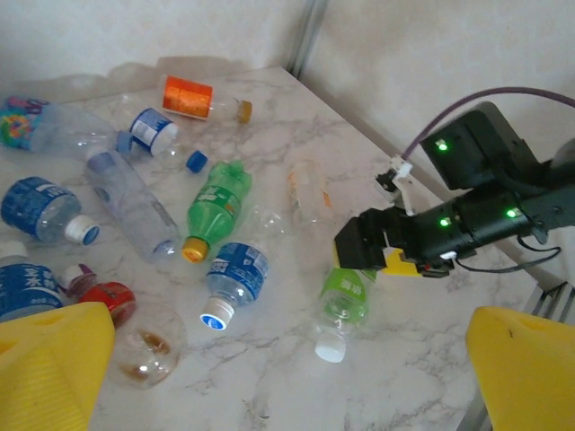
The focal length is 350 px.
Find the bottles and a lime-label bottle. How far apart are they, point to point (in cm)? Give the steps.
Bottles: pixel (220, 192), depth ≈ 44.6 cm
Lime-label bottle: pixel (346, 297), depth ≈ 40.9 cm
Offset across the image ≈ 19.7 cm
Depth offset = 44.6 − 40.9 = 3.7 cm
Total distance = √(offset across the image² + depth offset²) = √(19.7² + 3.7²) = 20.0 cm
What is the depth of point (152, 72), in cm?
62.4
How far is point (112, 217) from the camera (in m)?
0.447
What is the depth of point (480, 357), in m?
0.089
